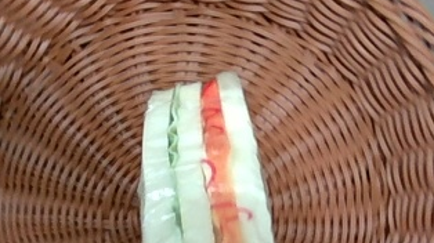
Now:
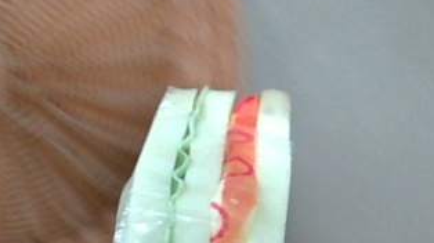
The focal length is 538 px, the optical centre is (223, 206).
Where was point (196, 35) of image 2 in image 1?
[432, 171]
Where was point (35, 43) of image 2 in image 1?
hidden
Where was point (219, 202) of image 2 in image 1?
moved
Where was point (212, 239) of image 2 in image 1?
moved
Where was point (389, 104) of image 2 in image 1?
out of view
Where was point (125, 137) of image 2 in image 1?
out of view
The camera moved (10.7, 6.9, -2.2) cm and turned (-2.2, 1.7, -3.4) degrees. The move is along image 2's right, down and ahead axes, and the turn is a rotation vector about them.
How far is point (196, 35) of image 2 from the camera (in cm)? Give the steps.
Same point in image 1: (432, 171)
Lens distortion: small
With the camera's turn undone = (432, 171) rotated by (2.2, -1.7, 3.4) degrees = (417, 163)
Shift in x = 417 - 196 = 221 px
Pixels from centre = 417 - 223 = 194 px
Depth = (focal length * move right - pixels from centre * move ahead) / shift = (538 * 10.7 - 194 * (-2.2)) / 221 = (5756.6 - (-426.8)) / 221 = 6183.4 / 221 = 28.0 cm
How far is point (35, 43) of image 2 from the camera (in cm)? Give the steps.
Same point in image 1: hidden, so can't triangulate
Estimated depth ~ 30.6 cm
